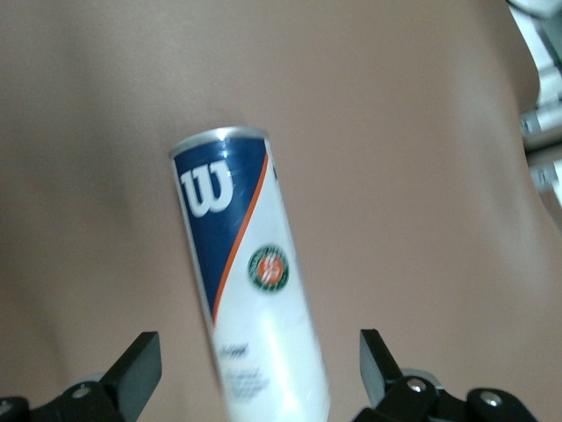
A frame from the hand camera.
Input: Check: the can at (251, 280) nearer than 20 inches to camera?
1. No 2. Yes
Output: 2
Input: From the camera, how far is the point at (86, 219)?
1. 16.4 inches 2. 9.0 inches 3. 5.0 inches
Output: 2
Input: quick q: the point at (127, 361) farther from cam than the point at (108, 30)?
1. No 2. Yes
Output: 1
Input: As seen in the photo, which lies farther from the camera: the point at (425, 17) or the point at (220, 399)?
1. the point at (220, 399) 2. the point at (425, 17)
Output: 2
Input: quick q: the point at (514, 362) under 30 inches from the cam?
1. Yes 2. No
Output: 1
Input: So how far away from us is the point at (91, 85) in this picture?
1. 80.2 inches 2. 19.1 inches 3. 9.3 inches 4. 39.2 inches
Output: 3
